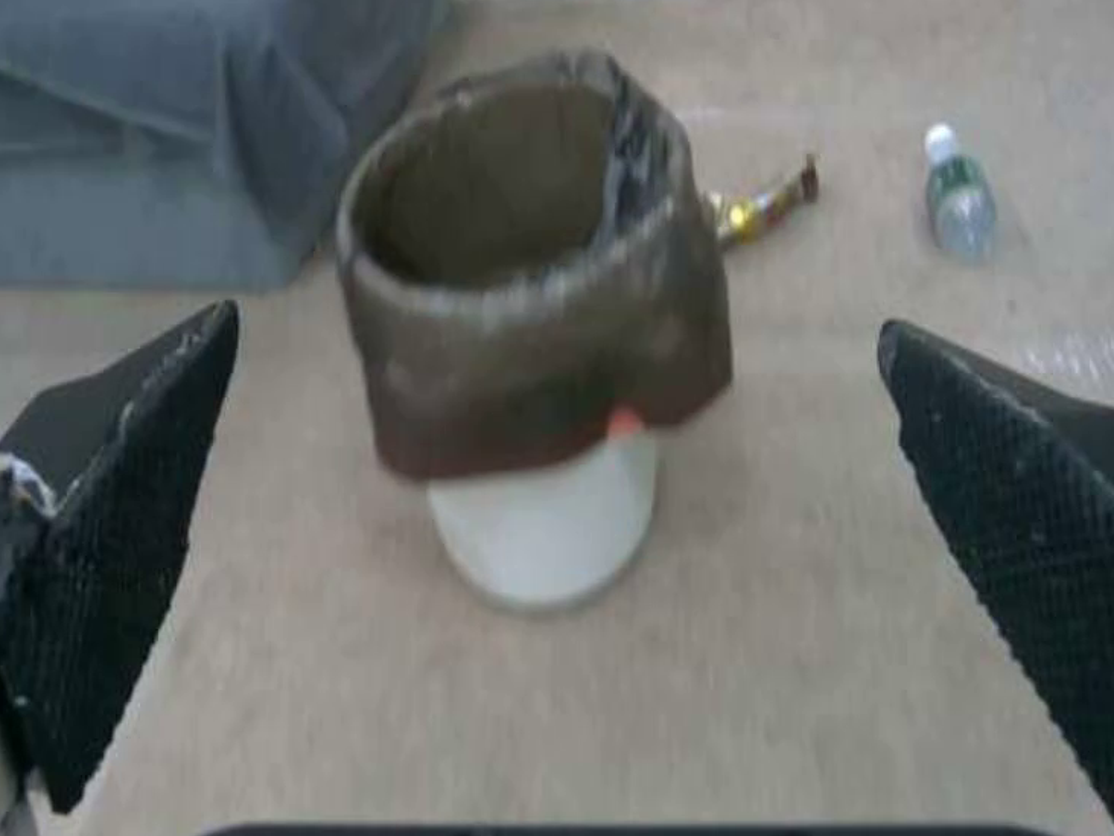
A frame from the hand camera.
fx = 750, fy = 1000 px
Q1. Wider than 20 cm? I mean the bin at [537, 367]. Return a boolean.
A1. True

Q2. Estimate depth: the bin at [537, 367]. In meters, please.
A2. 0.480 m.

